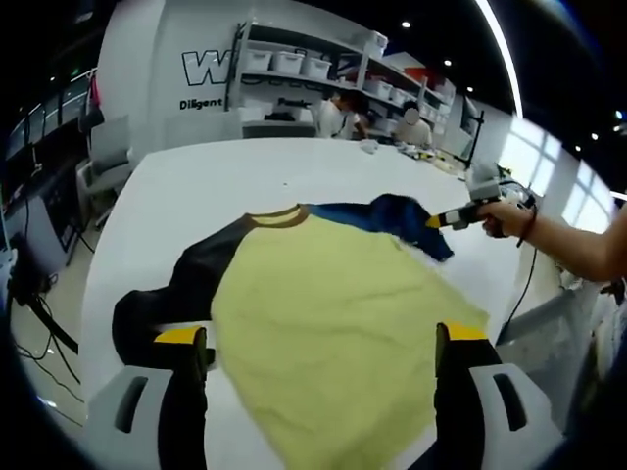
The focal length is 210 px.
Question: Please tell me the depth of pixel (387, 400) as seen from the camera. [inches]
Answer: 6.2

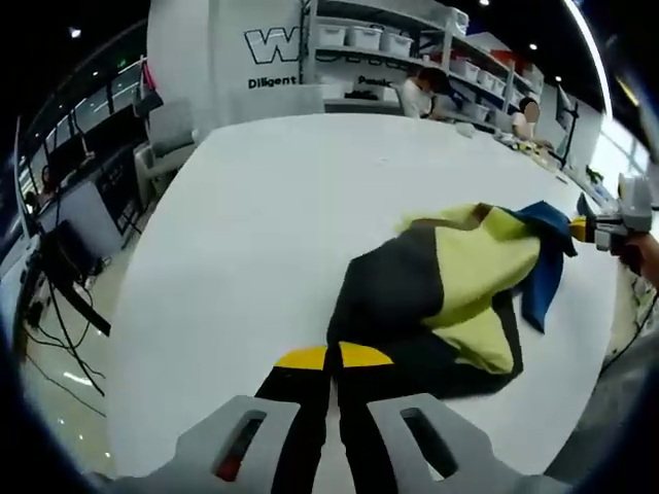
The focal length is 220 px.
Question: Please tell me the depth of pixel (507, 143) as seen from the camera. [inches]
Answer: 35.5

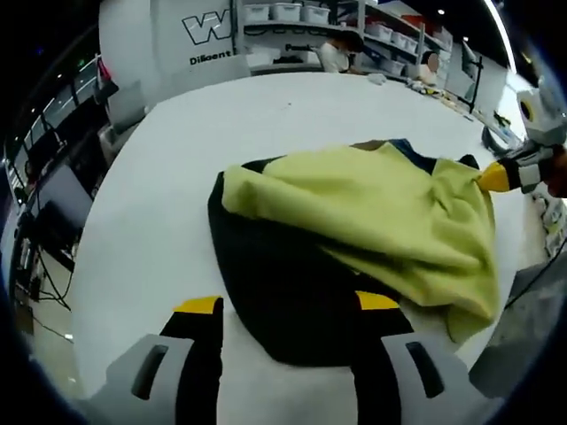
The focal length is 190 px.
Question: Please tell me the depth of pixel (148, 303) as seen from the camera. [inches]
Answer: 4.9

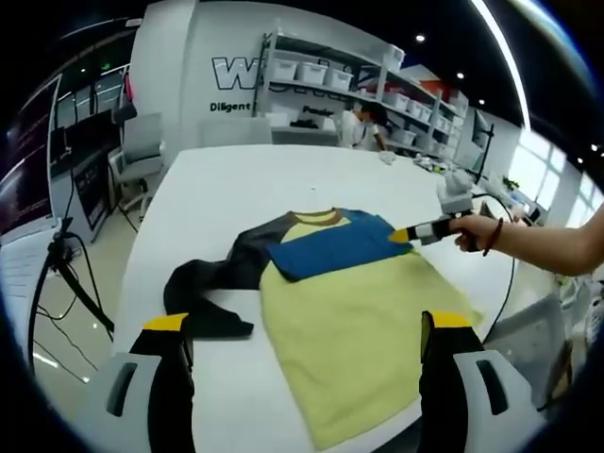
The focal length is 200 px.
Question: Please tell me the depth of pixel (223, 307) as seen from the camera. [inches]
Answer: 9.7

